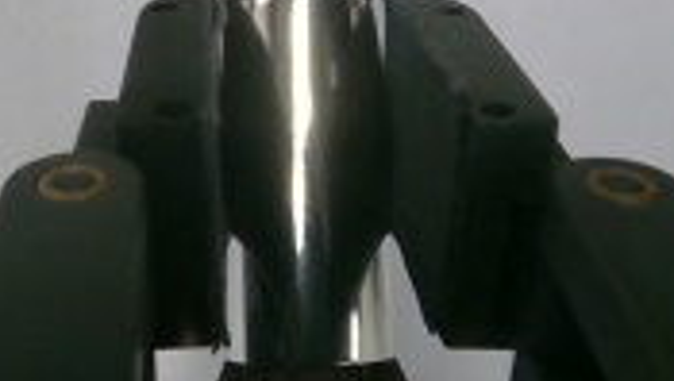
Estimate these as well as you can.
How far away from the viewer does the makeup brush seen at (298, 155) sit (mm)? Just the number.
94

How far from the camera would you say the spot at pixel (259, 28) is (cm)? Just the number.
10

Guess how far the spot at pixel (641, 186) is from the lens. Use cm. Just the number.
8

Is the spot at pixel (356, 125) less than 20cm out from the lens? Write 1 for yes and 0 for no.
1

